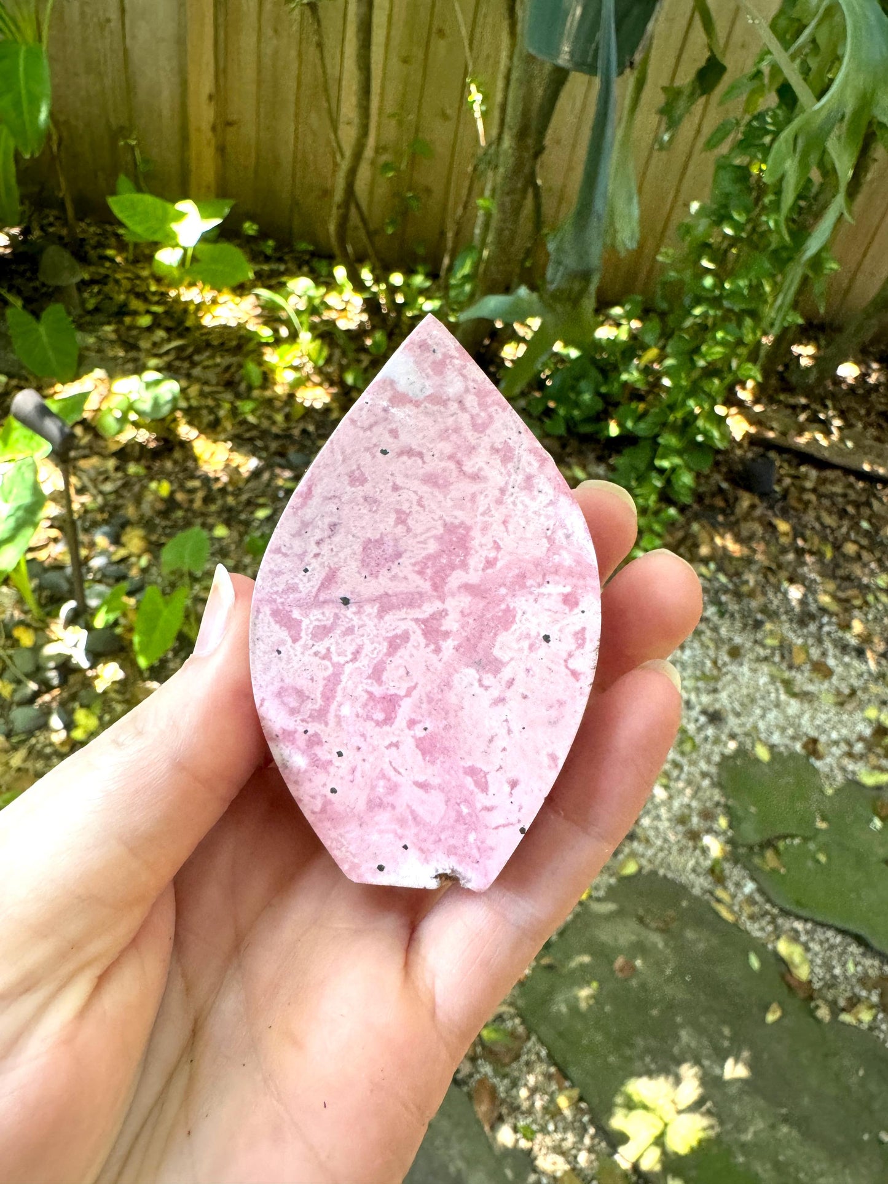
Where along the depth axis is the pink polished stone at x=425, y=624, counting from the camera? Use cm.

I'd estimate 16.3 cm.

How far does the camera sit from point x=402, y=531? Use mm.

About 162 mm from the camera.

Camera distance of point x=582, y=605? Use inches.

It's roughly 6.4 in from the lens.

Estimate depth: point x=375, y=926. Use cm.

It's 16.4 cm away.

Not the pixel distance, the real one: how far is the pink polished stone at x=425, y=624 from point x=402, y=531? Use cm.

Straight line: 1.3 cm.

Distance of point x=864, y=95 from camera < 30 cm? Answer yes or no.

Yes.

